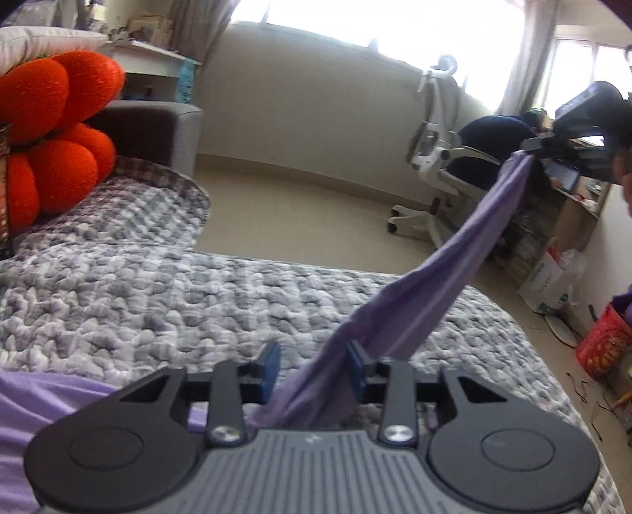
So how far away from us is pixel <281, 127> in this picture? No need to be exact.
I'd say 1.8 m.
I'm trying to figure out how much farther back pixel <433, 236> is than pixel <548, 336>. Any idea? No need to be exact.
Estimated 0.4 m.
What is the Euclidean distance between pixel <209, 308> and pixel <281, 127>? No need to be exact.
roughly 1.8 m
How much extra depth does pixel <458, 213> have over pixel <209, 308>? No need to be exact.
Something like 1.7 m.
